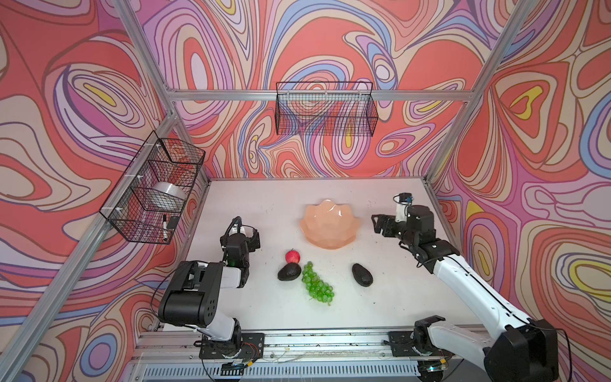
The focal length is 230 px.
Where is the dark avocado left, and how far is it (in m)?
(290, 271), 0.854 m
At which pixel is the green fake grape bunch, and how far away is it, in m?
(322, 291), 0.822 m
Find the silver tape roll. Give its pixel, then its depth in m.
(178, 192), 0.753 m
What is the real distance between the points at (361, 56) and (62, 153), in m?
0.919
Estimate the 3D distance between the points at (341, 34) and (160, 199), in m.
0.807
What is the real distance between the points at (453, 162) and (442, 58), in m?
0.448
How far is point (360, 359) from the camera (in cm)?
73.2
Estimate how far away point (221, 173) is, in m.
1.247
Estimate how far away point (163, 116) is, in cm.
91.7
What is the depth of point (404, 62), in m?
0.864
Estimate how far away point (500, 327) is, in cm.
41.9
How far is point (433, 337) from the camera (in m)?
0.635
